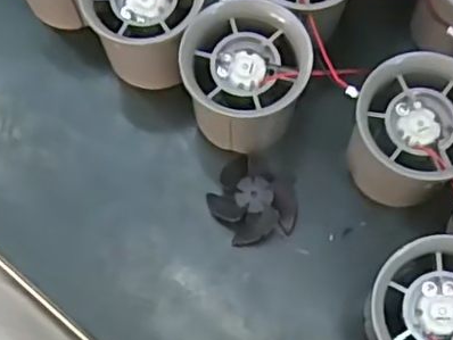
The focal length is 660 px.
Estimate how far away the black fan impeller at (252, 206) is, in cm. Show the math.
Opposite edges: (206, 200), (297, 200)
True size ≈ 4.4 cm
Apparent size = 297 - 206 = 91 px
Depth = focal length * true size / apparent size = 660 * 4.4 / 91 = 31.9 cm
